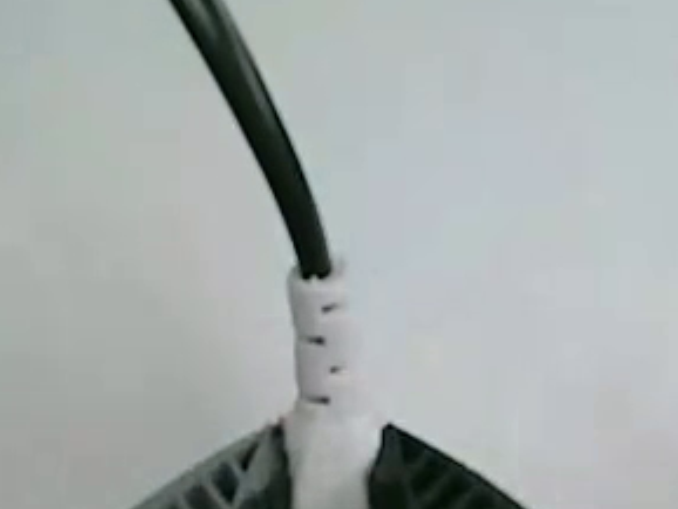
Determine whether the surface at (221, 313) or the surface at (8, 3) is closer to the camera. The surface at (221, 313).
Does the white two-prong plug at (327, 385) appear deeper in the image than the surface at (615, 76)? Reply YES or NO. NO.
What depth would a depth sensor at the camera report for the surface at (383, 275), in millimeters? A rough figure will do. About 276 millimeters.
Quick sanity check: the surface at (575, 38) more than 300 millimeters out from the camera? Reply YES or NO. YES.
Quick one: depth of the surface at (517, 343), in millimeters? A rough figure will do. About 259 millimeters.
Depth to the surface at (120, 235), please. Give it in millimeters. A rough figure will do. About 286 millimeters.
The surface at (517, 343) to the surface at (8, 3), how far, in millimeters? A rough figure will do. About 221 millimeters.
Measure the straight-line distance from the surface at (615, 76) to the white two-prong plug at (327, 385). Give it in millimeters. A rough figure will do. About 246 millimeters.
